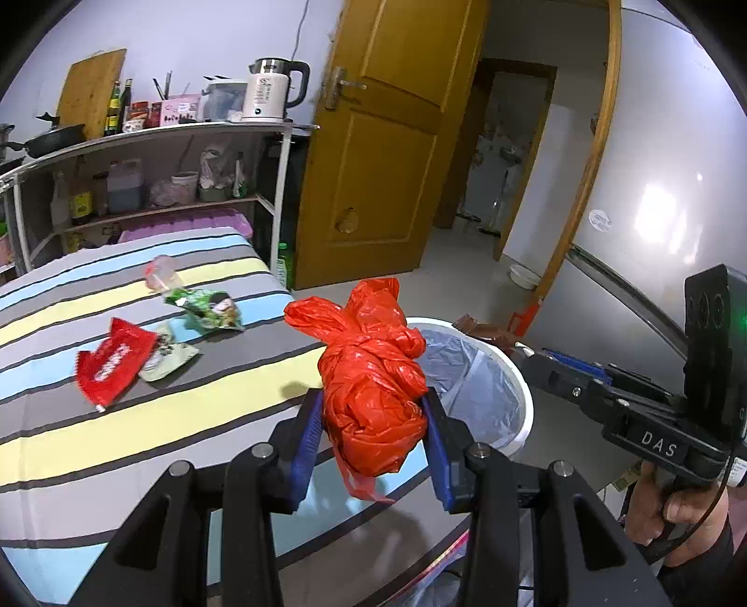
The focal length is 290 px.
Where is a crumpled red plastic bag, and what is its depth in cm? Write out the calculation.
Location: (374, 374)
Edge pixels: (323, 408), (423, 372)
Size in pixels = √((423 − 323)² + (408 − 372)²) = 106 px
True size ≈ 4.3 cm
Distance from the camera = focal length × true size ÷ size in pixels = 290 × 4.3 ÷ 106 = 11.8 cm
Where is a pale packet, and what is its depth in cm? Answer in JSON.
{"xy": [168, 360], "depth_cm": 20.1}
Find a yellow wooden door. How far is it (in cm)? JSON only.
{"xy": [388, 140], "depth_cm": 106.7}
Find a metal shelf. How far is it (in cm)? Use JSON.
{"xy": [282, 179], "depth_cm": 86.2}
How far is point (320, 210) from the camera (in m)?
1.112
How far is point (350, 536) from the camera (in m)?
0.137
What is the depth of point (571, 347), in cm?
54.7
